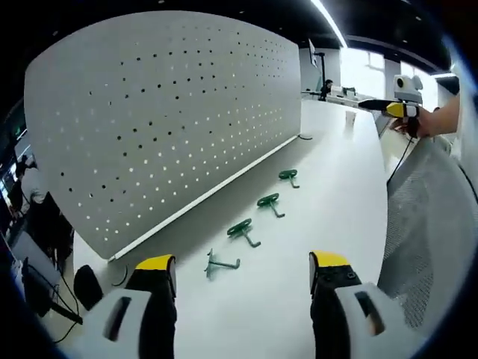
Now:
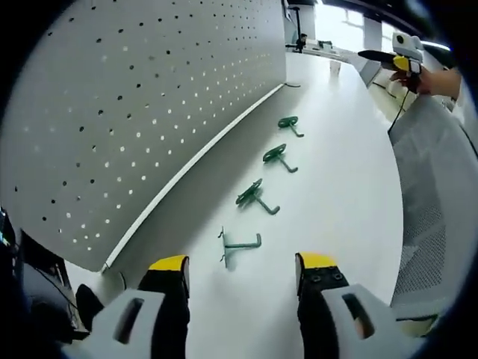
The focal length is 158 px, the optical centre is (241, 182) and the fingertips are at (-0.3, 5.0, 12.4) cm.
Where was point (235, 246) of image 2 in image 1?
[218, 263]
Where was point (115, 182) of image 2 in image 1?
[141, 197]
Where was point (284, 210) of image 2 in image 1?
[265, 245]
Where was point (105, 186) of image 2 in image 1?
[133, 198]
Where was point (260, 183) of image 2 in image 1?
[249, 222]
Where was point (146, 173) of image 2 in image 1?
[165, 197]
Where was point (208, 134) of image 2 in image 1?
[218, 178]
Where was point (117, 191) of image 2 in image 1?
[141, 205]
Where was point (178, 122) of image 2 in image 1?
[195, 164]
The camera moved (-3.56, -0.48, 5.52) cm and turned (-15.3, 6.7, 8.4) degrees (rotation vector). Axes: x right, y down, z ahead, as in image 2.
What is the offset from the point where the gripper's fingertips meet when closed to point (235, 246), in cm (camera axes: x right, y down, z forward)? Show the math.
Match in image 1: (218, 263)
Lens distortion: too large to triangulate
Estimated depth ≈ 16.0 cm
Right of the camera ≈ -0.6 cm
Down from the camera ≈ 6.8 cm
From the fingertips = (right, down, depth) − fingertips = (-0.6, 6.8, 16.0) − (-0.3, 5.0, 12.4) = (-0.3, 1.8, 3.6) cm
Between the fingers? no
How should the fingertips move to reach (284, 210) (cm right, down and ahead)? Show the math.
Match in image 1: (265, 245)
Lens distortion: small
Corrected for the turn = (265, 245) rotated by (15.3, -6.7, -8.4) degrees = (251, 197)
Disparity in x = 251 − 284 = -33 px
Pixels from centre = 251 − 241 = 10 px
Depth = (focal length × move right − pixels from centre × move ahead) ÷ disparity = (158 × (-3.56) − 10 × 5.52) ÷ (-33) = (-562.48 − 55.2) ÷ (-33) = -617.68 ÷ (-33) = 18.7 cm
Right of the camera ≈ 5.4 cm
Down from the camera ≈ 3.4 cm
From the fingertips = (right, down, depth) − fingertips = (5.4, 3.4, 18.7) − (-0.3, 5.0, 12.4) = (5.7, -1.6, 6.3) cm
Between the fingers? no
